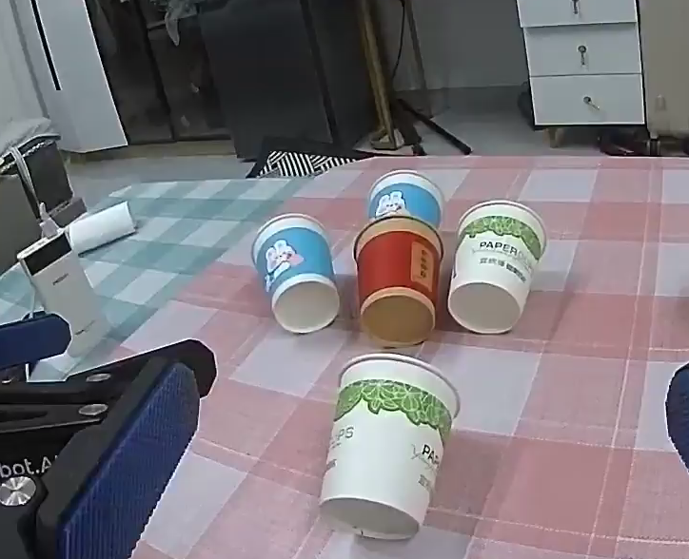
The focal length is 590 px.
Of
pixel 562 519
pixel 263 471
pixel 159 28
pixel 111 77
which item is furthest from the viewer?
pixel 111 77

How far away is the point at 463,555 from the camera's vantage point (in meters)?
0.28

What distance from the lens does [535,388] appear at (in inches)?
14.56

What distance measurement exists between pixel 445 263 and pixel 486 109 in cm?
203.6

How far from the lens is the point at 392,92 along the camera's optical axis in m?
2.41

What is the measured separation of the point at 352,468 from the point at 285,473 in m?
0.09

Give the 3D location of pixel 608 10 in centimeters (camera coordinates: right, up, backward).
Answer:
(75.7, 77.6, -144.1)

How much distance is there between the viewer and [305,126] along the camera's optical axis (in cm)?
233.0

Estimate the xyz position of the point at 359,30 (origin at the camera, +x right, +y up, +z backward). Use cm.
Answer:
(4.2, 101.2, -224.1)

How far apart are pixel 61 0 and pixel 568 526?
3714mm

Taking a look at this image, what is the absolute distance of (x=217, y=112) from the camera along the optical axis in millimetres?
2809

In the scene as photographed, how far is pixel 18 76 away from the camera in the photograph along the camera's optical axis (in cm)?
343.8

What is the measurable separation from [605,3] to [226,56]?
1575 millimetres

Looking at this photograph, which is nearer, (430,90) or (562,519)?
(562,519)

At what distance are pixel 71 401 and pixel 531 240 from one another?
363mm

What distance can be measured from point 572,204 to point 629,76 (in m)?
1.27

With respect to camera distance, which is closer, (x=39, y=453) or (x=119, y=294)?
(x=39, y=453)

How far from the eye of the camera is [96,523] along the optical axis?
7.8 centimetres

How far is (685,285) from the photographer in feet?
1.33

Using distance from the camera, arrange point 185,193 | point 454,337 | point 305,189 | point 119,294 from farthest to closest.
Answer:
point 185,193, point 119,294, point 305,189, point 454,337

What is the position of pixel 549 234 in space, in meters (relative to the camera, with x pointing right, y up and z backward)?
(0.192, 0.040, -0.524)

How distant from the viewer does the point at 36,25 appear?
10.500 ft

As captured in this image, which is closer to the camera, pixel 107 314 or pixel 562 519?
pixel 562 519
